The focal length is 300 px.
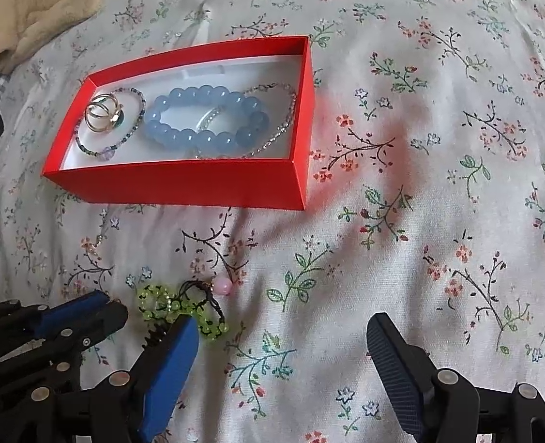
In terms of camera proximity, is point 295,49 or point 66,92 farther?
point 66,92

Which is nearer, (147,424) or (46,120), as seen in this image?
(147,424)

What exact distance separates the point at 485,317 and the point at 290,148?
0.468 ft

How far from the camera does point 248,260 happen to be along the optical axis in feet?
0.573

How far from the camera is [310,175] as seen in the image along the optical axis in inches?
7.37

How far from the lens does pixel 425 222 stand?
0.153 meters

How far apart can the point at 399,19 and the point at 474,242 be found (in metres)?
0.206

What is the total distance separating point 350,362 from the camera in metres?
0.144

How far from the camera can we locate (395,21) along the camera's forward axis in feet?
0.677

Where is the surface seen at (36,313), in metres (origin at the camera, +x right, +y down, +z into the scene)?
(-0.143, 0.052, 0.132)

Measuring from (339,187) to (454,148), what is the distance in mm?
83

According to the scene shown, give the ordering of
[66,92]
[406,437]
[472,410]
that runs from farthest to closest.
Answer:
[66,92]
[406,437]
[472,410]

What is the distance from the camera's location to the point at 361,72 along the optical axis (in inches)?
8.00

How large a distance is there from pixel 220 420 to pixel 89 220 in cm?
17.9

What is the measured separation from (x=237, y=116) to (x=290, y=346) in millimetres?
134

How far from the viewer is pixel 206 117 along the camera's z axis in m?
0.172

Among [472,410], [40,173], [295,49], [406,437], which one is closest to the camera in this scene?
[472,410]

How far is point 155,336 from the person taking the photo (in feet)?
0.562

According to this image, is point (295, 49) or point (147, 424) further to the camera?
point (295, 49)

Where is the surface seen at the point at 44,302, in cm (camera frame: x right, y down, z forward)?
(-20.1, 6.7, 19.8)

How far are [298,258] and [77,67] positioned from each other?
1.306ft

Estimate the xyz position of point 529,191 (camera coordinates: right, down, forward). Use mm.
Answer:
(172, -24, 145)

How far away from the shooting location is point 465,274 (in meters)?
0.142
